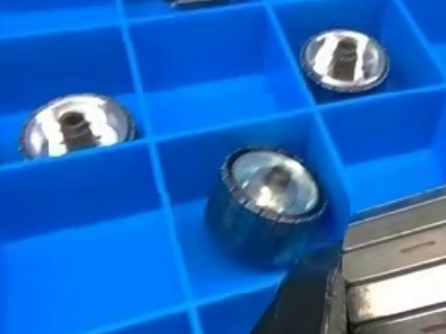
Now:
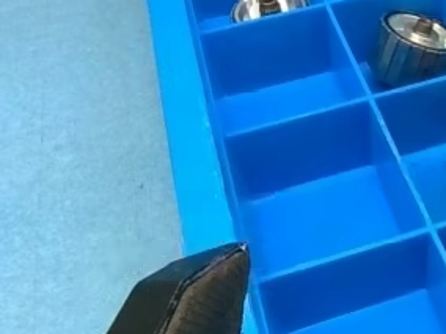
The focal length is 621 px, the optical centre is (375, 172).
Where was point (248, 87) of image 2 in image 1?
[40, 232]
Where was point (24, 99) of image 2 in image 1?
out of view
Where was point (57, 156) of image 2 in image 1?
out of view
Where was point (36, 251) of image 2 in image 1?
out of view
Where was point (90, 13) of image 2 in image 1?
out of view
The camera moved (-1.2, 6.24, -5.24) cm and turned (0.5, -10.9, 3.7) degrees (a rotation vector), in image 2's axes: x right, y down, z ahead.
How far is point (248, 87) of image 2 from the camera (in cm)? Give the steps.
Match in image 1: (40, 232)
Lens distortion: small
Corrected for the turn = (40, 232) rotated by (-0.5, 10.9, -3.7) degrees = (184, 249)
Parallax in y = 249 − 87 = 162 px
Pixels from centre = 249 − 172 = 77 px
Depth = (focal length × move down − pixels from centre × move ahead) / parallax = (621 × 6.24 − 77 × (-5.24)) / 162 = (3875.04 − (-403.48)) / 162 = 4278.52 / 162 = 26.4 cm
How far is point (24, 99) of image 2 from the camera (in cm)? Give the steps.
Match in image 1: out of view, so can't triangulate
Depth ≈ 27.0 cm
